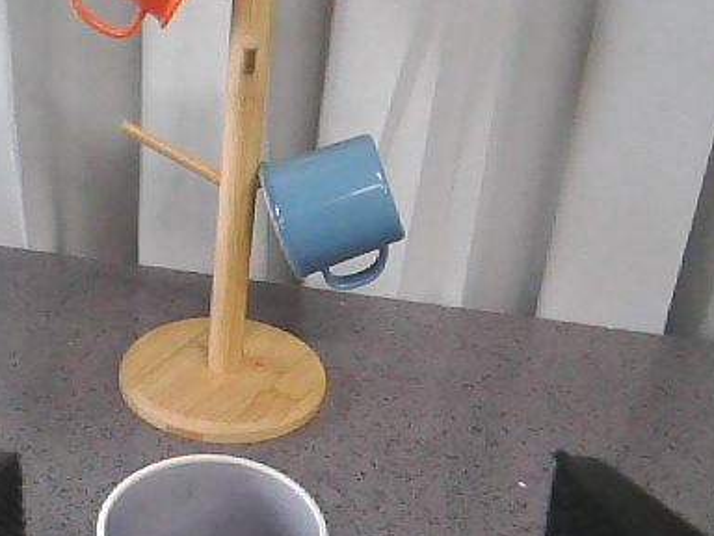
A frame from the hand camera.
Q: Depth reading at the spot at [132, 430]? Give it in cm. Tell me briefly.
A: The spot at [132, 430] sits about 53.2 cm away.
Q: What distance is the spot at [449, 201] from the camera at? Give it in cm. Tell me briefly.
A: 69.5 cm from the camera.
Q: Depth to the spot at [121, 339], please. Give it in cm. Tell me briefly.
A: It's about 62.1 cm away.
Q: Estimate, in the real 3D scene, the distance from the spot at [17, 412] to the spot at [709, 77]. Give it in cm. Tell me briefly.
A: Around 49.0 cm, point to point.
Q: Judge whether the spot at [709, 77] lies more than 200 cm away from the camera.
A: no
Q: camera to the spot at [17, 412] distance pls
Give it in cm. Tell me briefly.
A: 53.3 cm from the camera.
